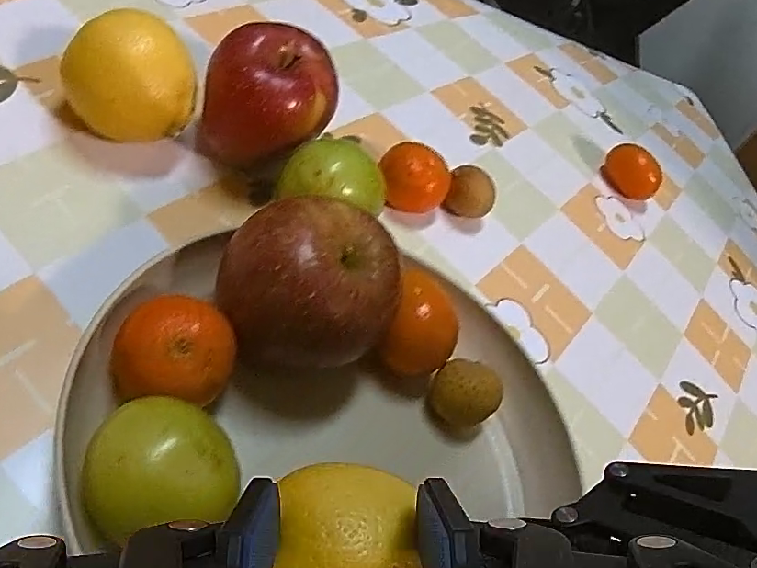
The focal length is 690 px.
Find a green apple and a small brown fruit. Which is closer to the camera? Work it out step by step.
Green apple: at (324, 166), depth ≈ 27.1 cm
Small brown fruit: at (473, 191), depth ≈ 34.2 cm
Comparison: 27.1 < 34.2
Closer: green apple
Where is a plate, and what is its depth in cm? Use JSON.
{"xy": [284, 424], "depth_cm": 24.7}
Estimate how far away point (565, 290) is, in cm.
36.5
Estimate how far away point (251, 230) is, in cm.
22.6
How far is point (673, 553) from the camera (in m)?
0.09
